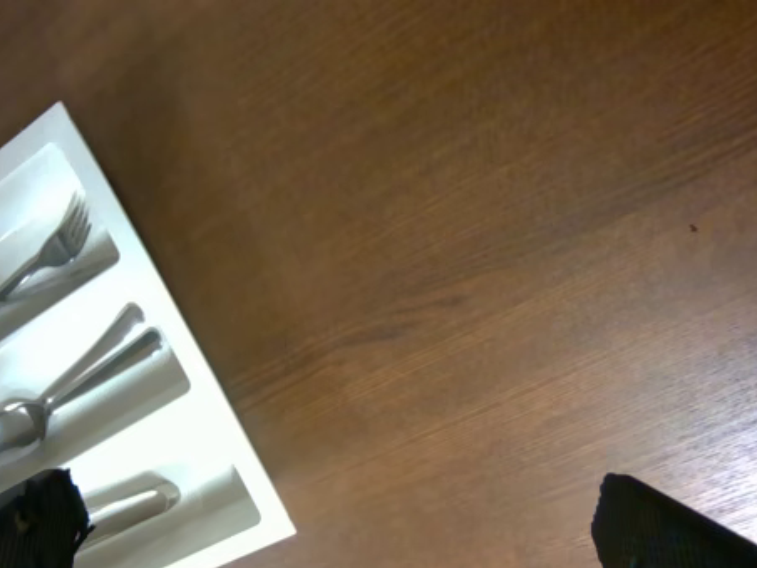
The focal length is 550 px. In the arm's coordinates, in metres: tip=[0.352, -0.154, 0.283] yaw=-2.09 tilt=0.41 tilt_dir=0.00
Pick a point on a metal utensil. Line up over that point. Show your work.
Metal utensil: pixel (12, 428)
Where the gripper would land: (424, 319)
Gap right in the image ≈ -0.329 m
Gap up in the image ≈ -0.098 m
Image right, in the arm's axes = (cos(yaw), sin(yaw)) = (cos(-2.09), sin(-2.09)) = (-0.496, -0.868)
Image up, in the arm's axes = (-sin(yaw), cos(yaw)) = (0.868, -0.496)
Move = gap right * image right + gap up * image up = -0.329 * (-0.496, -0.868) + (-0.098) * (0.868, -0.496) = (0.078, 0.334) m
Target = tip + move = (0.352, -0.154) + (0.078, 0.334) = (0.430, 0.180) m
Length of the move = sqrt(0.078^2 + 0.334^2) = 0.343 m
Lined up already (within 0.02 m)? 0.343 >= 0.02, so no
